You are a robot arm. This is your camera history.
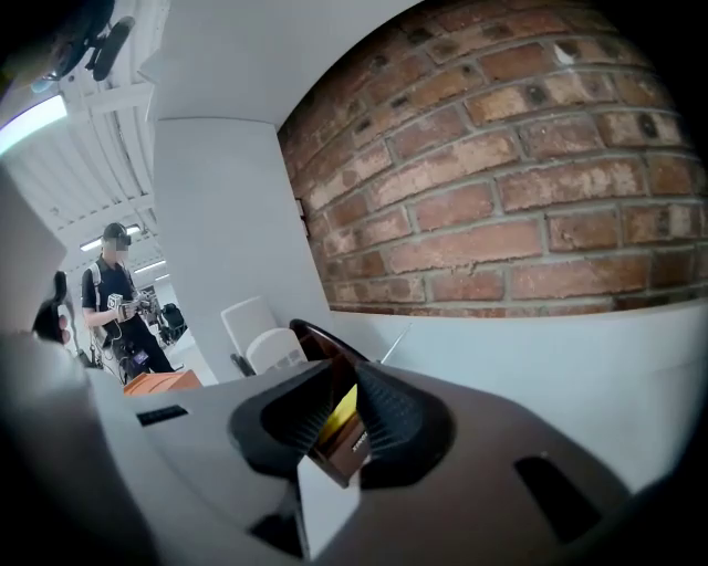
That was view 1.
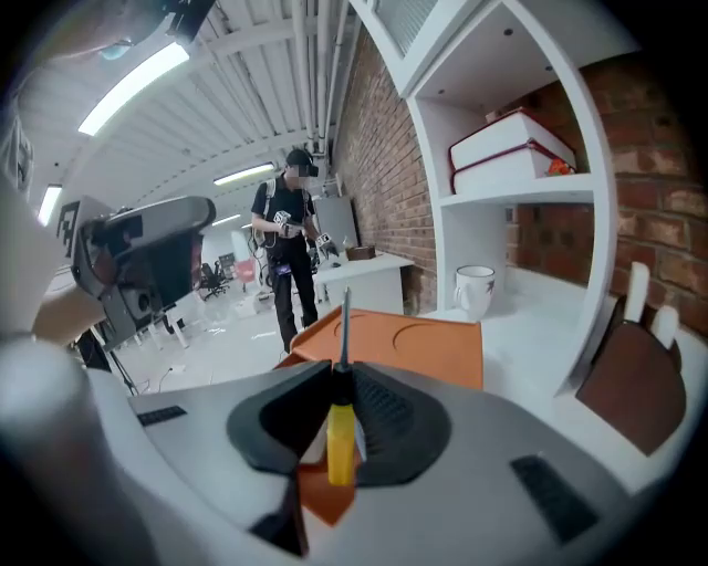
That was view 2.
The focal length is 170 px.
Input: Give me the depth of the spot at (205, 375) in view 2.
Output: About 129.9 cm from the camera.
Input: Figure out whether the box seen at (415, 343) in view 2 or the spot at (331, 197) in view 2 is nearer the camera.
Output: The box seen at (415, 343) in view 2 sits closer.
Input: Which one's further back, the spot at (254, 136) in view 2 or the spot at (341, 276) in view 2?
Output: The spot at (254, 136) in view 2 is deeper.
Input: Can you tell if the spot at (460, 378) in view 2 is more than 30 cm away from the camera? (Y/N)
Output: N
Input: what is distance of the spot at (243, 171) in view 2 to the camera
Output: Estimated at 243.0 cm.
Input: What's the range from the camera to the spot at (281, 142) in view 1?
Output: Around 37.7 cm.
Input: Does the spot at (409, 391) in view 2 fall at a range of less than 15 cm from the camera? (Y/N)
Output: Y
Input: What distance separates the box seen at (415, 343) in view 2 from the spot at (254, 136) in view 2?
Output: approx 340.6 cm
